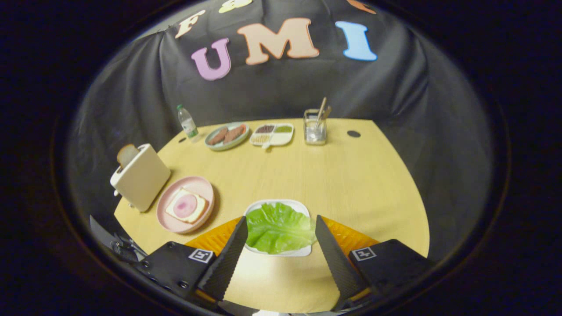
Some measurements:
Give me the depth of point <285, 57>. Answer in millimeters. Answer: 509 millimeters
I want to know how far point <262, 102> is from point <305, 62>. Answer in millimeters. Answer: 348 millimeters
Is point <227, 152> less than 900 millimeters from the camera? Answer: yes
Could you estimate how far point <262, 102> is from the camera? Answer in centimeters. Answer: 72.1 centimeters
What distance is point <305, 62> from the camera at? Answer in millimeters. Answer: 511 millimeters
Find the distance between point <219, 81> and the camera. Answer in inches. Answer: 25.4 inches
